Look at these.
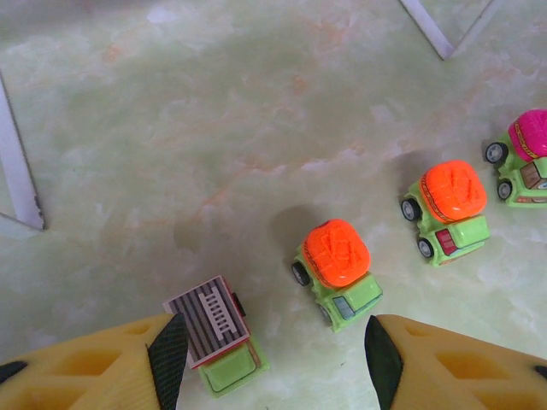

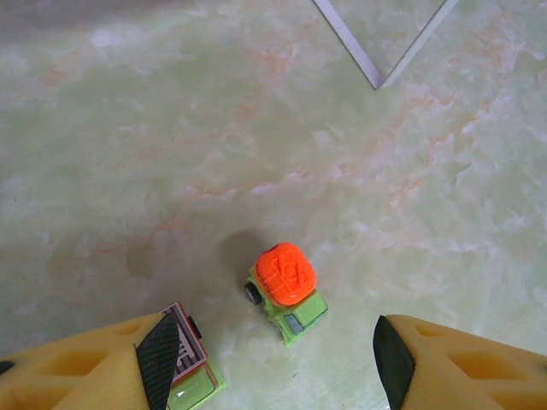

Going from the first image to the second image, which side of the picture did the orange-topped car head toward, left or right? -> left
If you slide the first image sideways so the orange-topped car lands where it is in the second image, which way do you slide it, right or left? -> left
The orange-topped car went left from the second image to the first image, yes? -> no
